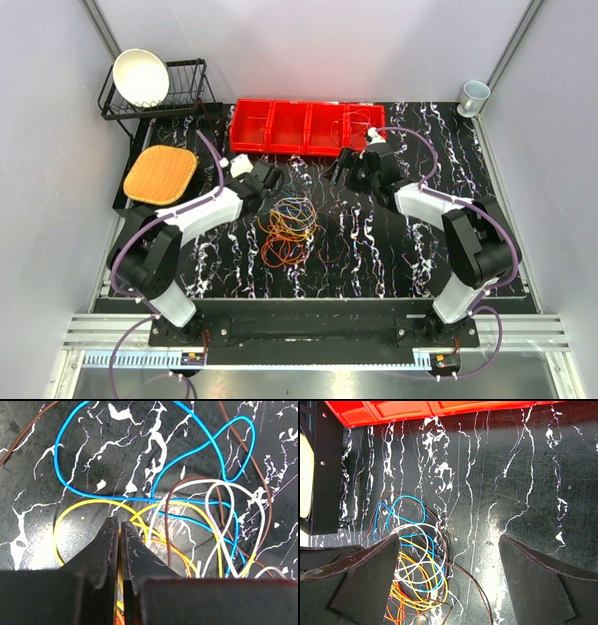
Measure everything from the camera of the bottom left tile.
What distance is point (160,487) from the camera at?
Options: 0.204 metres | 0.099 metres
0.204 metres
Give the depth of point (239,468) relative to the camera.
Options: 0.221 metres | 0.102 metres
0.221 metres
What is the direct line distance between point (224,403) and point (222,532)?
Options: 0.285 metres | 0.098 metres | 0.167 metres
0.098 metres
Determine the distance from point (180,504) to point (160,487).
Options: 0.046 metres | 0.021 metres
0.021 metres
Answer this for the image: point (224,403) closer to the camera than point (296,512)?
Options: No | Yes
Yes
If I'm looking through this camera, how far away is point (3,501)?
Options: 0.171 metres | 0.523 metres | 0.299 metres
0.171 metres
